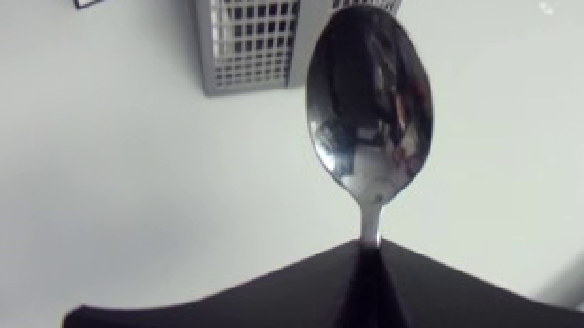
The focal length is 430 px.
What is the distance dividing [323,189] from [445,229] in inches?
3.57

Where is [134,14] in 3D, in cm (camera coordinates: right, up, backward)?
(-14.9, 13.2, -35.8)

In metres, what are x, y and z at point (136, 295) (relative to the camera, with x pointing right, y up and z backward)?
(-0.101, -0.082, -0.251)

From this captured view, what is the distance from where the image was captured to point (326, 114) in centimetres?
10.2

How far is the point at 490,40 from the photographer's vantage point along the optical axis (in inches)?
14.95

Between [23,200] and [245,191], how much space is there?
17.0 cm

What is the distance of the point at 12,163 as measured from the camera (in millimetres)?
283

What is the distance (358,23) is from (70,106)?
28.7 centimetres

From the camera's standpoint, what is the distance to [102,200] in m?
0.278

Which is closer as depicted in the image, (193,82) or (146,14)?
(193,82)

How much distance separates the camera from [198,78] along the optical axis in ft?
1.081

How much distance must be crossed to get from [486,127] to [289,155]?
0.547ft

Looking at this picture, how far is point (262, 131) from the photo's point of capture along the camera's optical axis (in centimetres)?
31.2

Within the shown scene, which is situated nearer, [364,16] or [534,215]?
[364,16]

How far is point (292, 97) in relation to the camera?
328mm

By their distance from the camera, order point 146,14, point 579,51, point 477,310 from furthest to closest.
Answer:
point 579,51 → point 146,14 → point 477,310

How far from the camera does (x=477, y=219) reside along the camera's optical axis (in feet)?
0.952

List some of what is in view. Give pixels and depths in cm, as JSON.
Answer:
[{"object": "spoon", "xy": [372, 119], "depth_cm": 9.8}]
